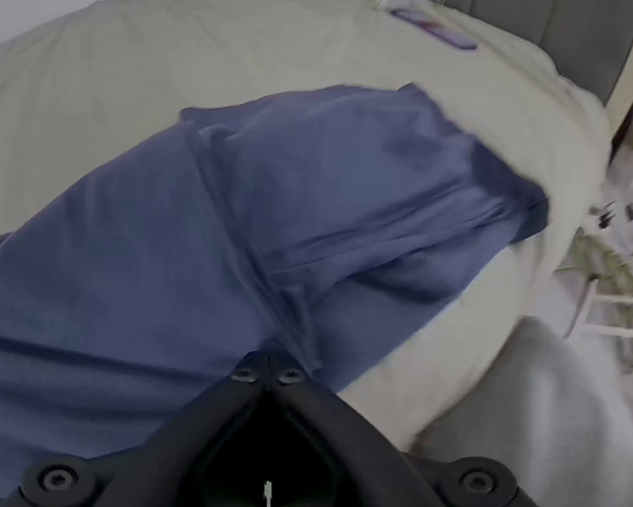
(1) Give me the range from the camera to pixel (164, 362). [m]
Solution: 0.113 m
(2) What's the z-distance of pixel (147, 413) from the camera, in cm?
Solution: 10.6 cm
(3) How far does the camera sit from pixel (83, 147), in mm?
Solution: 177 mm
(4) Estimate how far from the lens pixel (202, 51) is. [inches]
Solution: 11.0 in
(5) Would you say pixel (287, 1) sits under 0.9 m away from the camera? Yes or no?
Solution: yes
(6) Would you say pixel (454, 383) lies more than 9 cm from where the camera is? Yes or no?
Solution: yes
